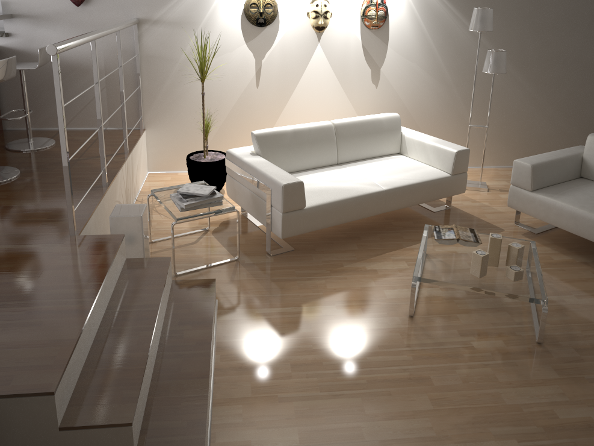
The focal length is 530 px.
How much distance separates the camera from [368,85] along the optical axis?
509cm

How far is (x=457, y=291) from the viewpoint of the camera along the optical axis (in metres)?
3.40

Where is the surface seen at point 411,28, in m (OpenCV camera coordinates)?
(1.12, -1.87, 4.90)

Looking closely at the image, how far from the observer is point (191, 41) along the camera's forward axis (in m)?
4.72

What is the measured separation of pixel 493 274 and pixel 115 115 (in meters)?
3.65

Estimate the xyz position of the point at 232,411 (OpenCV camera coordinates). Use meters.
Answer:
(-0.29, 0.82, 2.47)

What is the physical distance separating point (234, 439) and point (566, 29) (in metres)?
4.91

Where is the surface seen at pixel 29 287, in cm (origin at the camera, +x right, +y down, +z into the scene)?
(-122, 29, 248)

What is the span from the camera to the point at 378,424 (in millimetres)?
2434

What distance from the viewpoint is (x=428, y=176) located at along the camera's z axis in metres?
4.18

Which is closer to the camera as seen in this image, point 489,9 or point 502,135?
point 489,9

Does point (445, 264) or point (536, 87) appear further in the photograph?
point (536, 87)

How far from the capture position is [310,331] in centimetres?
300

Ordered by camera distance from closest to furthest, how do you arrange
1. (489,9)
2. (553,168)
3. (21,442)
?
(21,442) → (553,168) → (489,9)

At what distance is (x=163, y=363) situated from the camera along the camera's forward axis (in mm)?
2508

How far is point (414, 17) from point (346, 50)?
0.73m

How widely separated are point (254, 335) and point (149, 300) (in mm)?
610

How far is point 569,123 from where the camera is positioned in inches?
217

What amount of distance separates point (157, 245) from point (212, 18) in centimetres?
220

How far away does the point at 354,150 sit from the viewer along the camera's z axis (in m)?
4.40

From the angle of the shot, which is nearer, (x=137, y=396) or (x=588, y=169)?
(x=137, y=396)

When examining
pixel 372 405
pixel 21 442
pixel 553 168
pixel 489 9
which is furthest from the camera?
pixel 489 9

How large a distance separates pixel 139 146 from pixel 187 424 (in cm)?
312
